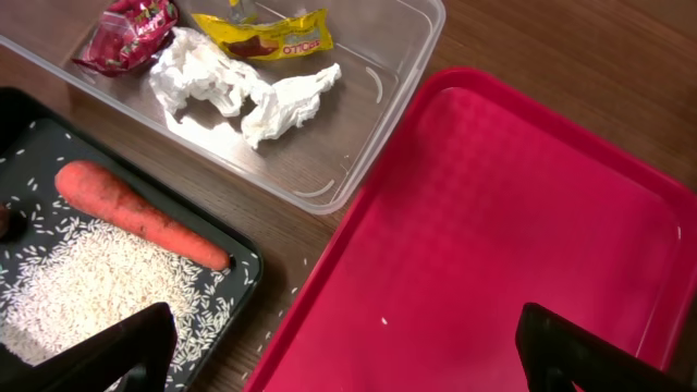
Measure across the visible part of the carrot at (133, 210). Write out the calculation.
Real size ≈ 14.6 cm
Endpoints: (59, 173), (228, 257)
Size in the image = √((228 − 59)² + (257 − 173)²) = 189 px
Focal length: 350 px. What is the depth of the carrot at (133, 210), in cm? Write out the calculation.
Distance = focal length × real size ÷ size in the image = 350 × 14.6 ÷ 189 = 27.0 cm
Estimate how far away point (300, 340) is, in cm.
29.5
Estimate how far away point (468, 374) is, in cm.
29.9
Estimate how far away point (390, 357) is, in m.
0.297
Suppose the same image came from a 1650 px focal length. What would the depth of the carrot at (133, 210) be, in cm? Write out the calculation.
Distance = focal length × real size ÷ size in the image = 1650 × 14.6 ÷ 189 = 127.5 cm
